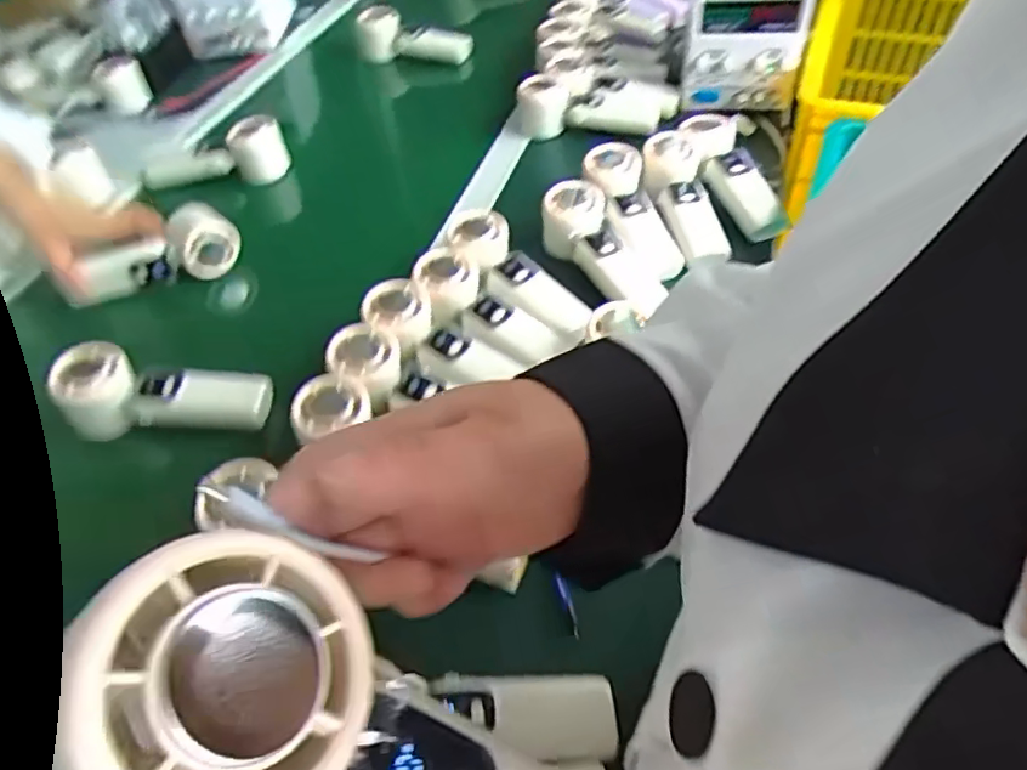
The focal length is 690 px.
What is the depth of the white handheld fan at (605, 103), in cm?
84.1
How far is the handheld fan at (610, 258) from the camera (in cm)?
66.0
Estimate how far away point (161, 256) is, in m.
0.670
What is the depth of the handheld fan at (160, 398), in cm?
56.8
